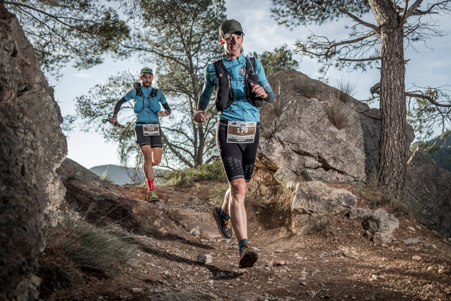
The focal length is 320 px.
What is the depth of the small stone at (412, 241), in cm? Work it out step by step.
Endpoints: (402, 241), (420, 240)
Real size ≈ 23.1 cm
Size in pixels = √((420 − 402)² + (241 − 240)²) = 18 px
Distance = focal length × real size / size in pixels = 320 × 23.1 / 18 = 410.7 cm
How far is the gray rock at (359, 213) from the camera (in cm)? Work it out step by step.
Endpoints: (348, 213), (372, 213)
Real size ≈ 35.6 cm
Size in pixels = 372 − 348 = 24 px
Distance = focal length × real size / size in pixels = 320 × 35.6 / 24 = 474.7 cm
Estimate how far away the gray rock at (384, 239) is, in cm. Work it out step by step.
Endpoints: (372, 236), (395, 239)
Real size ≈ 31.1 cm
Size in pixels = √((395 − 372)² + (239 − 236)²) = 23 px
Distance = focal length × real size / size in pixels = 320 × 31.1 / 23 = 432.7 cm
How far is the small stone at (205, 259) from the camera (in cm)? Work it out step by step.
Endpoints: (196, 259), (212, 258)
Real size ≈ 18.1 cm
Size in pixels = √((212 − 196)² + (259 − 258)²) = 16 px
Distance = focal length × real size / size in pixels = 320 × 18.1 / 16 = 362.0 cm
